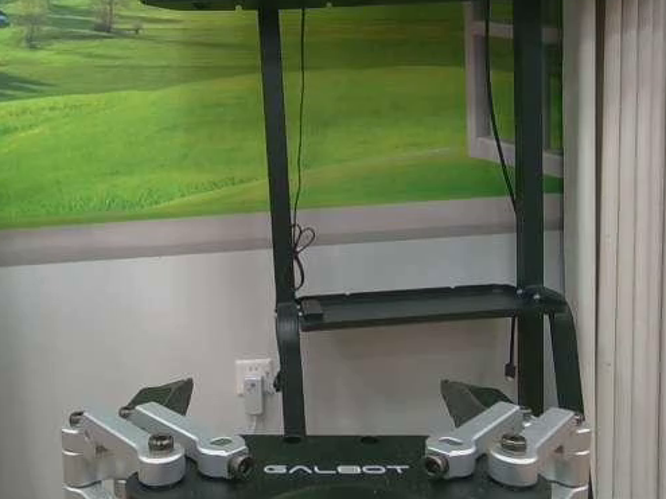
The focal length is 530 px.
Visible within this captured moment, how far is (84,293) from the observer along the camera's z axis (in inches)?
46.32

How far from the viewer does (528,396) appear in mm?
1151

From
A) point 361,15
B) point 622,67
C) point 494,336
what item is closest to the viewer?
point 622,67

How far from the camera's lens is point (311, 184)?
1.197m

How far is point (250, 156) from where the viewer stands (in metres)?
1.179

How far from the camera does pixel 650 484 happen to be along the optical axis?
115.3 cm

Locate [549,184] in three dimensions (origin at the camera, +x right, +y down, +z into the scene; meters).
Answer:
(0.490, -0.146, 1.238)

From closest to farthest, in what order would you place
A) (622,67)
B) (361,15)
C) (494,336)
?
(622,67) → (361,15) → (494,336)

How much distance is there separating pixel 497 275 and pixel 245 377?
0.633 meters

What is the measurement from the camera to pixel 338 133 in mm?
1191

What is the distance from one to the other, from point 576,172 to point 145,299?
3.187ft

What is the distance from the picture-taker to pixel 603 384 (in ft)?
3.710

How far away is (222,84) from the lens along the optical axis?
3.805 feet

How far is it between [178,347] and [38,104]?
633 mm

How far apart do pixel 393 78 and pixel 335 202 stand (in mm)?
300

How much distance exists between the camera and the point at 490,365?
1.269 meters

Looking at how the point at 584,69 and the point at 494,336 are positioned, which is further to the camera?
the point at 494,336

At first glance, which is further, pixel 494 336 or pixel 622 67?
pixel 494 336

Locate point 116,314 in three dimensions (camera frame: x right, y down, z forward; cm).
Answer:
(-50.5, 15.1, 118.7)

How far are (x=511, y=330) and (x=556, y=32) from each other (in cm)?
65.2

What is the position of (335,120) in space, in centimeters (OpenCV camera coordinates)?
(0.4, -28.7, 118.8)

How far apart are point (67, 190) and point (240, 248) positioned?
412 mm

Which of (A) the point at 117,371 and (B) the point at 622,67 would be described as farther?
(A) the point at 117,371
